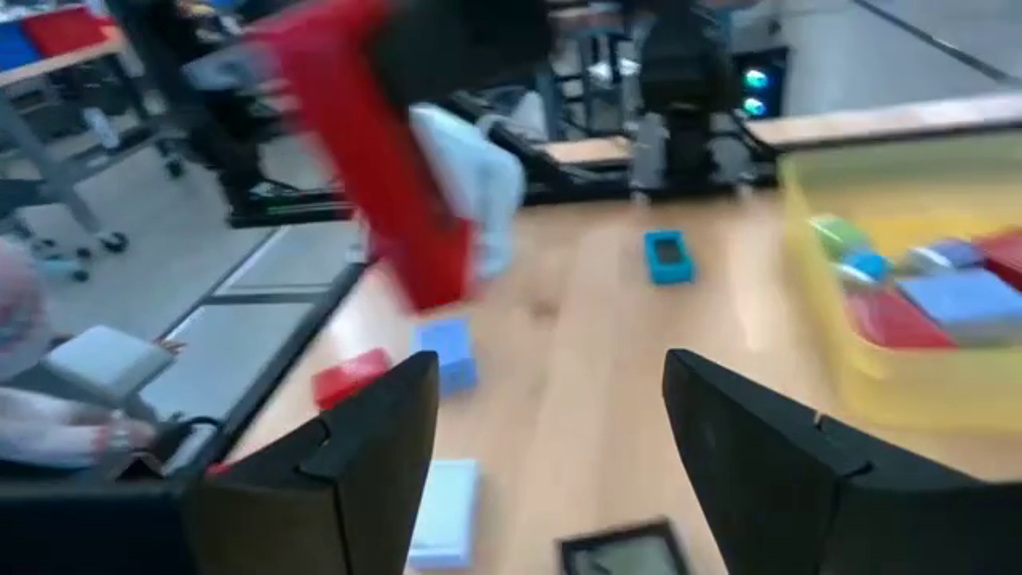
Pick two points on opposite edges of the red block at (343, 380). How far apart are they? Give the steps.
Actual size ≈ 6.3 cm
Edge pixels: (314, 395), (389, 358)
Size in the image = √((389 - 314)² + (395 - 358)²) = 84 px
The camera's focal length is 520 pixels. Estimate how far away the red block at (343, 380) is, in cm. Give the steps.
Depth = focal length × actual size / size in the image = 520 × 6.3 / 84 = 39.0 cm
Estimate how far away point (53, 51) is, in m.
3.009
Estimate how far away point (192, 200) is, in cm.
357.5
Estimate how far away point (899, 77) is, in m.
2.714
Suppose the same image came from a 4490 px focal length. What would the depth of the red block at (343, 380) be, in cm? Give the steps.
Depth = focal length × actual size / size in the image = 4490 × 6.3 / 84 = 336.8 cm
